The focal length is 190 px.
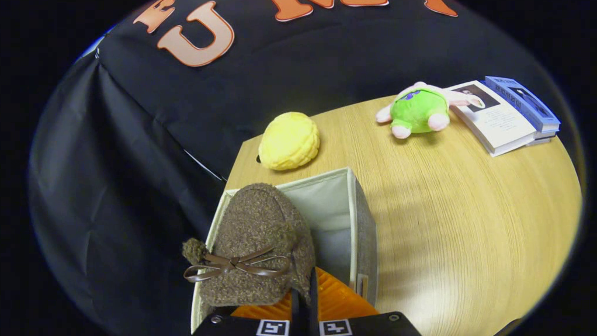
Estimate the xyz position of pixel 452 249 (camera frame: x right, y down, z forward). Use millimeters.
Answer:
(239, 135, 197)

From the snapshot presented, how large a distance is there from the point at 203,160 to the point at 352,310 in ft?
3.082

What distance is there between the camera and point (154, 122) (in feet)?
2.172

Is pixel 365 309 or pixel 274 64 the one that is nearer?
pixel 365 309

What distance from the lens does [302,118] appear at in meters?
0.464

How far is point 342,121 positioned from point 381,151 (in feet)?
0.623

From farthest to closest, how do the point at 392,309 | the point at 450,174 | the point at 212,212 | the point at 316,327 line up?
1. the point at 212,212
2. the point at 450,174
3. the point at 392,309
4. the point at 316,327

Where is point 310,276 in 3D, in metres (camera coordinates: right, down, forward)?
(0.008, 0.084, 0.111)

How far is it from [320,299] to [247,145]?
73.0cm

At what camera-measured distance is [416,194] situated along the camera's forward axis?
29.8cm

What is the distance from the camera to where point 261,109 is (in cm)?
66.6

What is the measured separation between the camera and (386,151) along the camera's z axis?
39.9 centimetres

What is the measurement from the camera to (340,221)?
0.895ft

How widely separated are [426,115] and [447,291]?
0.350 m

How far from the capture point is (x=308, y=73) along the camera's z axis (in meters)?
0.543

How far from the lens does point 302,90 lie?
59.4 centimetres

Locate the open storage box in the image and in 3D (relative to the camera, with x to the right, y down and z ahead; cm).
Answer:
(356, 218), at (4.9, 4.8, 15.1)

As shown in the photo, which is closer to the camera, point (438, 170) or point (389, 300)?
point (389, 300)
